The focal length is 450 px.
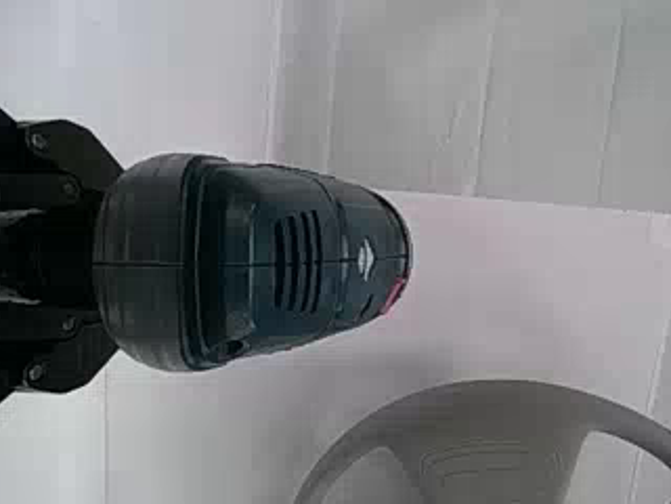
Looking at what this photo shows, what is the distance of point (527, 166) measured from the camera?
0.862 metres

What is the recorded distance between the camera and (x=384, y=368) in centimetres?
32.8

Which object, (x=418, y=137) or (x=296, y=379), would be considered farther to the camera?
(x=418, y=137)

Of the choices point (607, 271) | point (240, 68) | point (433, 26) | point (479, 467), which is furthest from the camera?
point (433, 26)

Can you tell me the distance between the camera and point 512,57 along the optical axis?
0.840 meters

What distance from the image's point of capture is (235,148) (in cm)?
64.9

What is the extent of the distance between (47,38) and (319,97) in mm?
642

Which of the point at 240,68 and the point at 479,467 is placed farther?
the point at 240,68

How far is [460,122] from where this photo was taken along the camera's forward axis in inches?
33.74

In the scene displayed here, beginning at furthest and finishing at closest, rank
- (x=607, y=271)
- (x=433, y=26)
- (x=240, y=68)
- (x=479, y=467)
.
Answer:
(x=433, y=26) > (x=240, y=68) > (x=607, y=271) > (x=479, y=467)

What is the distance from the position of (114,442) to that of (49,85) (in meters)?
0.264

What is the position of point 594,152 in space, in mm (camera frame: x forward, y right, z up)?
(854, 485, 187)

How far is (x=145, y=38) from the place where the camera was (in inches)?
14.45

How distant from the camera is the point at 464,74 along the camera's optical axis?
0.847 meters

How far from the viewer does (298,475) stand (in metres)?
0.342

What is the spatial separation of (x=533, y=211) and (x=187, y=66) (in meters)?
0.360

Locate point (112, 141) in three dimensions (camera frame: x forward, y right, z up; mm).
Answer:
(330, -165, 81)

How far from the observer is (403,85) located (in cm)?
85.3

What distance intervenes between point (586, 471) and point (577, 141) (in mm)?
692

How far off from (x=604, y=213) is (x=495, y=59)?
640mm

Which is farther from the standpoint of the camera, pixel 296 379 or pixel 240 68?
pixel 240 68

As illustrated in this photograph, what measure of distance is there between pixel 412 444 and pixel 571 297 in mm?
156

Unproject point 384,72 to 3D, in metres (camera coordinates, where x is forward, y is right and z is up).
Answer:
(0.851, 0.092, 0.336)
